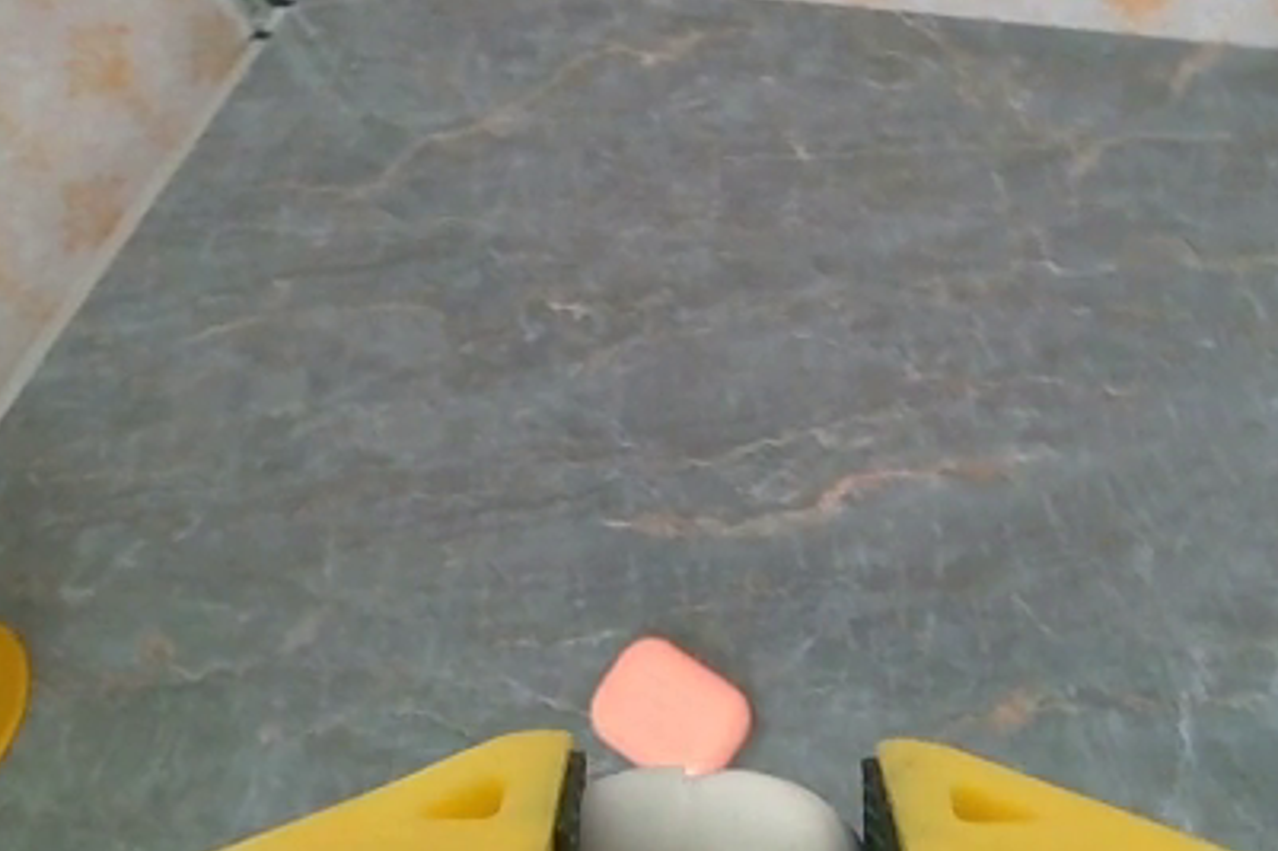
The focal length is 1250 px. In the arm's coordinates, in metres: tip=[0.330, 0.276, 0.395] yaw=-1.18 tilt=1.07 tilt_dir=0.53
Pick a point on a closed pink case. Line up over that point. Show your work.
Closed pink case: at (674, 699)
Going straight down, the gripper lands at: (738, 799)
Gap right in the picture: about -0.115 m
Gap up in the picture: about 0.127 m
Picture right, in the arm's axes = (cos(yaw), sin(yaw)) = (cos(-1.18), sin(-1.18)) = (0.381, -0.925)
Picture up, in the arm's axes = (-sin(yaw), cos(yaw)) = (0.925, 0.381)
Move = gap right * picture right + gap up * picture up = -0.115 * (0.381, -0.925) + 0.127 * (0.925, 0.381) = (0.074, 0.155) m
New position = tip + move = (0.330, 0.276) + (0.074, 0.155) = (0.404, 0.431) m
Distance to move = sqrt(0.074^2 + 0.155^2) = 0.172 m
Lined up to begin with (within 0.02 m)? 0.172 >= 0.02, so no
